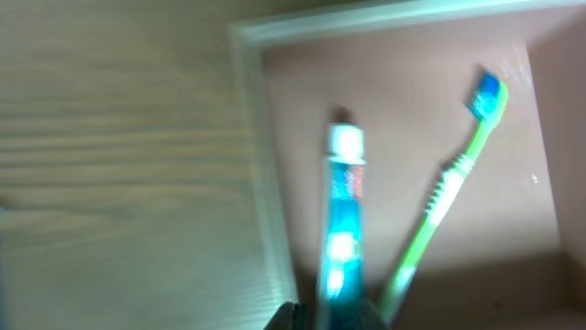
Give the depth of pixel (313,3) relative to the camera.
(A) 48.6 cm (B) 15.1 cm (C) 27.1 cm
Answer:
(C) 27.1 cm
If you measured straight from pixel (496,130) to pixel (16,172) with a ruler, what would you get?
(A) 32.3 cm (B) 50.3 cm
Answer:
(A) 32.3 cm
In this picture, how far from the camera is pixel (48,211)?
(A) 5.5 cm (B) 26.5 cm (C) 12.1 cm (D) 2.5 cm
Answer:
(B) 26.5 cm
